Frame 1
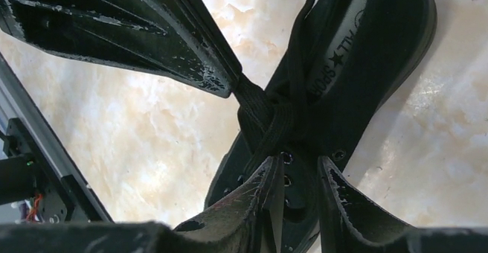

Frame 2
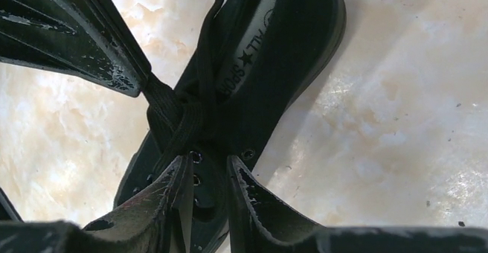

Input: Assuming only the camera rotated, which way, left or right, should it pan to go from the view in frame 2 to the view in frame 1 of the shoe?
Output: Left.
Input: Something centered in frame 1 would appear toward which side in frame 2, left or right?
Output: Left.
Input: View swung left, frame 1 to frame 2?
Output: No.
